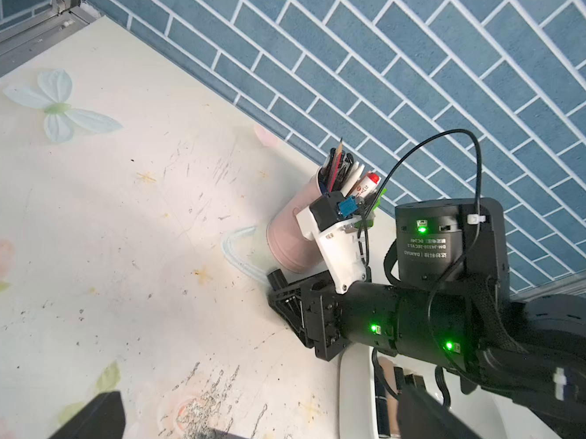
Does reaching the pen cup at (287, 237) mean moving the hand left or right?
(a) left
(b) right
b

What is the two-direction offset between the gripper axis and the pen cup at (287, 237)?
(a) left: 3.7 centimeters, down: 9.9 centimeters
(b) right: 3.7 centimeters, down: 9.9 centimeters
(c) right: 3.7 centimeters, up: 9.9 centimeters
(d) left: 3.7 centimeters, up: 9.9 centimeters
b

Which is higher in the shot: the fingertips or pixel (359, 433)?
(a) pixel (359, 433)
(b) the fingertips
b

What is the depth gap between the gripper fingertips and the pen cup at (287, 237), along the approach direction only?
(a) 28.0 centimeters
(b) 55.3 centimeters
a

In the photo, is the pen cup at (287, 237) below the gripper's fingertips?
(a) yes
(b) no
b

